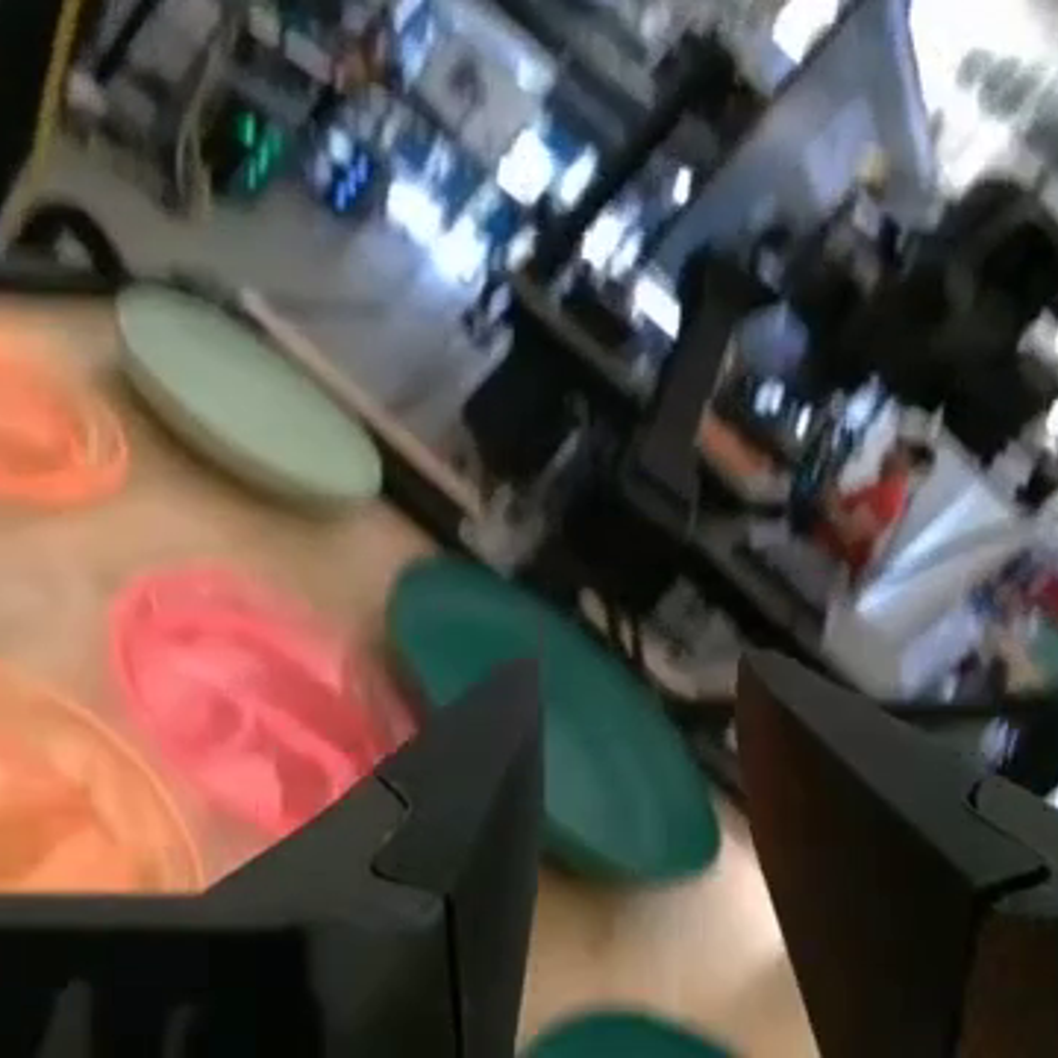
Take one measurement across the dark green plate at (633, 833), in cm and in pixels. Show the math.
True size ≈ 23.4 cm
Opposite edges: (427, 561), (686, 877)
Size in pixels = √((686 − 427)² + (877 − 561)²) = 409 px
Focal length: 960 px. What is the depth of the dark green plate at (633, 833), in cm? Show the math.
Depth = focal length × true size / size in pixels = 960 × 23.4 / 409 = 54.9 cm
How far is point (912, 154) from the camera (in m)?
1.362
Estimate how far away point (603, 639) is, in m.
0.780
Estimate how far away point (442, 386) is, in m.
4.062
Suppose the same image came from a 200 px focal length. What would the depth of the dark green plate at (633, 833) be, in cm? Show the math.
Depth = focal length × true size / size in pixels = 200 × 23.4 / 409 = 11.4 cm
